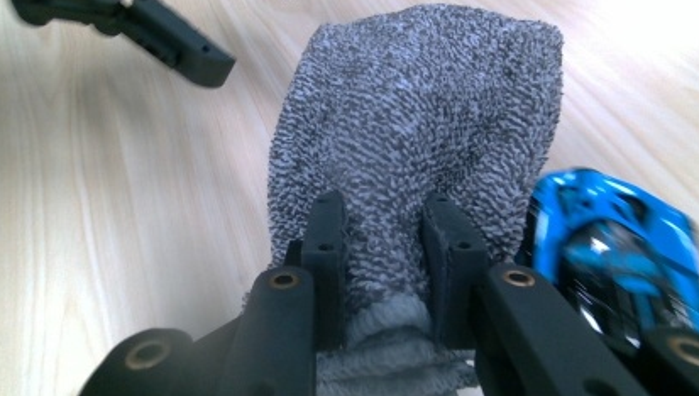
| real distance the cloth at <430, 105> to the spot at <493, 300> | 5.6 cm |
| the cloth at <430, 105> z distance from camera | 9.9 cm |
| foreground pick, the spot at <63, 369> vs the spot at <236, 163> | The spot at <63, 369> |
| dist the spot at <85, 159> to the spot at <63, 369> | 11.7 cm |
